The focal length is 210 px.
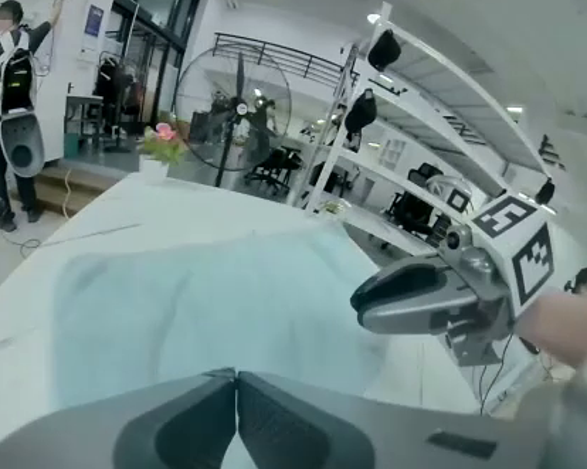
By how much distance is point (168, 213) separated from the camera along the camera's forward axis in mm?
383

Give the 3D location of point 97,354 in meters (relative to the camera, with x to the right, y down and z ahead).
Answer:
(-0.161, 0.099, 0.112)

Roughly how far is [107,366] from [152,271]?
0.140m

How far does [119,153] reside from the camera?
2382mm

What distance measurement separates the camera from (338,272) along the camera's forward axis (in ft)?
1.477

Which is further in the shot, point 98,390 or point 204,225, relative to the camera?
point 204,225

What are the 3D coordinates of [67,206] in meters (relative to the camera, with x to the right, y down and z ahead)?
(-1.821, -0.330, 1.164)

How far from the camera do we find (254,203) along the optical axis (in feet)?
2.104

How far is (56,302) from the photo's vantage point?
12.3 cm

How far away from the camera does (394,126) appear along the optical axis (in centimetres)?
180.1

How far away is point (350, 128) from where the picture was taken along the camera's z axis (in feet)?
4.128

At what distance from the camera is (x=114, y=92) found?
7.673 ft

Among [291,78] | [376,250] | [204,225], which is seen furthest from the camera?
[291,78]

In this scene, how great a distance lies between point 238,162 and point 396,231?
140.6 centimetres

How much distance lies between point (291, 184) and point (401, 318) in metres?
3.098

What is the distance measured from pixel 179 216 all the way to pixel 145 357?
0.314 meters

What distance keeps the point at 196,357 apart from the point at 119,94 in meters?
4.112

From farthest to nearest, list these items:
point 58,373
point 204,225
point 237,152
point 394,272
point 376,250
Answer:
point 376,250 → point 237,152 → point 204,225 → point 394,272 → point 58,373

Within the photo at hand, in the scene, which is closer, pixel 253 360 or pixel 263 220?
pixel 253 360

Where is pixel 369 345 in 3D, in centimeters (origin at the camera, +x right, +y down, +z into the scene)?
(11.5, 15.2, 28.6)

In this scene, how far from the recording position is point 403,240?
172.5 centimetres

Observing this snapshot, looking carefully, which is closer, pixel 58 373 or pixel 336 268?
pixel 58 373

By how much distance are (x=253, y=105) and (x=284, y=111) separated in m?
0.221
